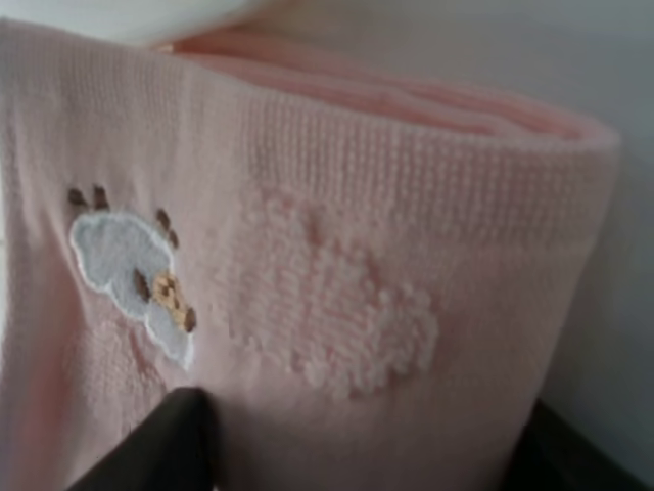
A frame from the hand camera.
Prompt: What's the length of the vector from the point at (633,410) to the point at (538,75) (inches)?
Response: 2.4in

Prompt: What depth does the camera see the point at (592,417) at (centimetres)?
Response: 11.4cm

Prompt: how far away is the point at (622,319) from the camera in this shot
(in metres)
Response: 0.107m

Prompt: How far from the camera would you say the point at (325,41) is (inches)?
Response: 5.1in

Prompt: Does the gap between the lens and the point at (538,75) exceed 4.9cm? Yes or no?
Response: yes

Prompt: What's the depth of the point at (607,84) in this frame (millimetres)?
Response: 100mm

